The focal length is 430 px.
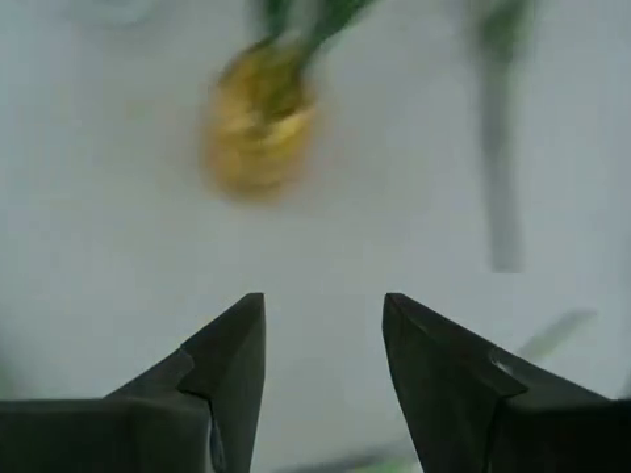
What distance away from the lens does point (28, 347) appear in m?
0.239

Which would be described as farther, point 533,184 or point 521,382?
point 533,184

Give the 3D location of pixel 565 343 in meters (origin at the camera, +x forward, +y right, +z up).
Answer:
(0.347, 0.197, -0.085)

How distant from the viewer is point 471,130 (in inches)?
13.59

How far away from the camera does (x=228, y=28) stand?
298mm

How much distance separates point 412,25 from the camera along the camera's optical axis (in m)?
0.341

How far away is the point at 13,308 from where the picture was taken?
0.239 meters

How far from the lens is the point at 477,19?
35.9 cm

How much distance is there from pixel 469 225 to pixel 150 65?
0.849 ft

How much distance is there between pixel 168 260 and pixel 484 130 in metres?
0.262

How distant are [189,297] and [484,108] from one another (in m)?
0.271

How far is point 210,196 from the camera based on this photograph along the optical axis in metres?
0.280

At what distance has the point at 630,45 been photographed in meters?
0.402

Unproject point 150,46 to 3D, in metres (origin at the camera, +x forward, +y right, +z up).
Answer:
(0.281, -0.112, 0.129)

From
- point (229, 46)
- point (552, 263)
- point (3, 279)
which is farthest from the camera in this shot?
point (552, 263)

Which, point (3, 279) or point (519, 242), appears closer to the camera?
point (3, 279)

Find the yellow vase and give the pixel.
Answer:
[260, 118]

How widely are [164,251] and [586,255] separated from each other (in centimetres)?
33.3
